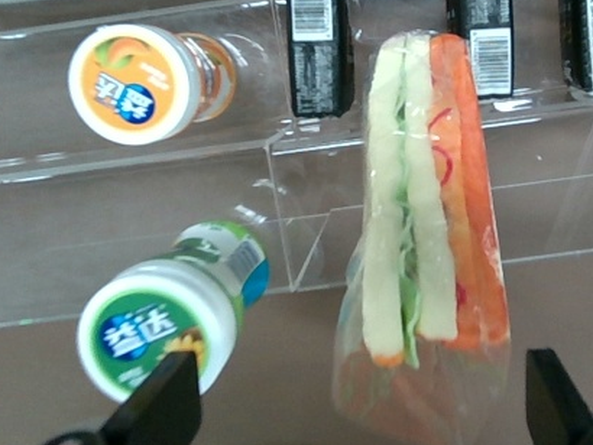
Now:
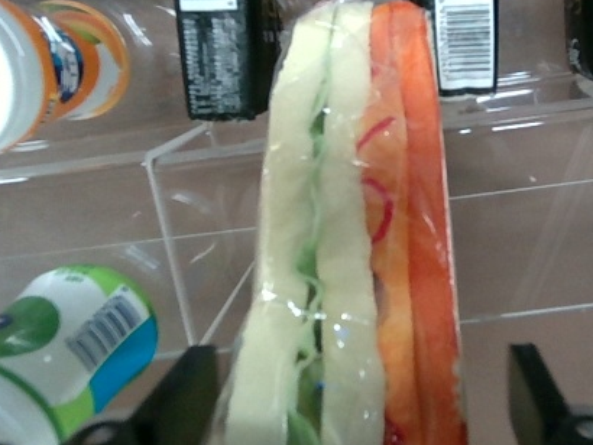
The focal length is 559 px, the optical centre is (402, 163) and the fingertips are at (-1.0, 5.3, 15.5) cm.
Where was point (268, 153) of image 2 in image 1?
[370, 132]
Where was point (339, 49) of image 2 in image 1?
[410, 66]
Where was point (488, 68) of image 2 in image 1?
[507, 80]
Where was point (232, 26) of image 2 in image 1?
[328, 51]
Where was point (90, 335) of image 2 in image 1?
[235, 262]
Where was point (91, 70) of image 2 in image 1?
[217, 83]
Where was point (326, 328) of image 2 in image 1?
[417, 232]
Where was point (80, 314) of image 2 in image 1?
[227, 249]
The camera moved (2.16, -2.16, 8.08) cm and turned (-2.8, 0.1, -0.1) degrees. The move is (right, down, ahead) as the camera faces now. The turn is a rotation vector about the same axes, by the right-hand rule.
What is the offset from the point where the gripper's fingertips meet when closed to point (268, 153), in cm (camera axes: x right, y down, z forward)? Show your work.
Same point in image 1: (370, 132)
Lens distortion: small
Corrected for the turn = (370, 132) rotated by (2.8, -0.1, 0.1) degrees = (369, 104)
Disparity in x = 369 - 268 = 101 px
Pixels from centre = 369 - 402 = -33 px
Depth = (focal length · move right - pixels from centre · move ahead) / disparity = (559 · 2.16 - (-33) · 8.08) / 101 = (1207.44 - (-266.64)) / 101 = 1474.08 / 101 = 14.6 cm
Right of the camera = (x - centre x) · depth / focal length = (268 - 402) · 14.6 / 559 = -3.5 cm
Down from the camera = (y - centre y) · depth / focal length = (153 - 163) · 14.6 / 559 = -0.3 cm
Offset = (right, down, depth) - fingertips = (-3.5, -0.3, 14.6) - (-1.0, 5.3, 15.5) = (-2.5, -5.6, -0.9) cm
Between the fingers? no
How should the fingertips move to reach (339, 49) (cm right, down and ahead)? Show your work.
Same point in image 1: (410, 66)
Lens distortion: small
Corrected for the turn = (410, 66) rotated by (2.8, -0.1, 0.1) degrees = (409, 38)
Disparity in x = 409 - 339 = 70 px
Pixels from centre = 409 - 402 = 7 px
Depth = (focal length · move right - pixels from centre · move ahead) / disparity = (559 · 2.16 - 7 · 8.08) / 70 = (1207.44 - 56.56) / 70 = 1150.88 / 70 = 16.4 cm
Right of the camera = (x - centre x) · depth / focal length = (339 - 402) · 16.4 / 559 = -1.8 cm
Down from the camera = (y - centre y) · depth / focal length = (49 - 163) · 16.4 / 559 = -3.3 cm
Offset = (right, down, depth) - fingertips = (-1.8, -3.3, 16.4) - (-1.0, 5.3, 15.5) = (-0.8, -8.6, 0.9) cm
Between the fingers? no
